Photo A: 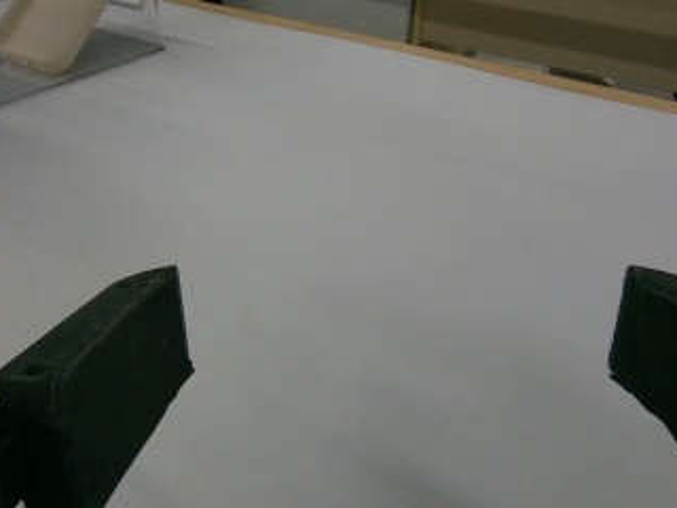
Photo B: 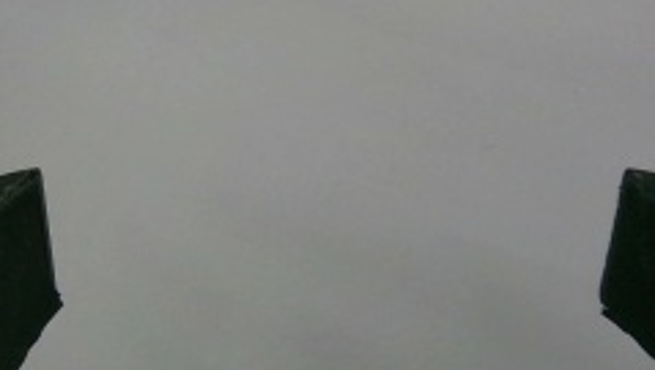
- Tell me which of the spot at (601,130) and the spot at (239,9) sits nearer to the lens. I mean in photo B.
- The spot at (601,130) is nearer.
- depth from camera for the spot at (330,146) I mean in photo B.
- Roughly 218 mm from the viewpoint.
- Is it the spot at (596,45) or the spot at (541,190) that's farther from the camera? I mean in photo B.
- The spot at (596,45) is more distant.
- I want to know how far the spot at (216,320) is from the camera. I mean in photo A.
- It's 182 mm away.
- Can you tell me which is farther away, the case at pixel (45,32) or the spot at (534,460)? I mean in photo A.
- The case at pixel (45,32).
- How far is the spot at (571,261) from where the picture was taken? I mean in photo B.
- About 190 mm.
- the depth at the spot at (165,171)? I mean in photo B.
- About 202 mm.
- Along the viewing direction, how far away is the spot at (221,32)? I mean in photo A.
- Maybe 458 mm.
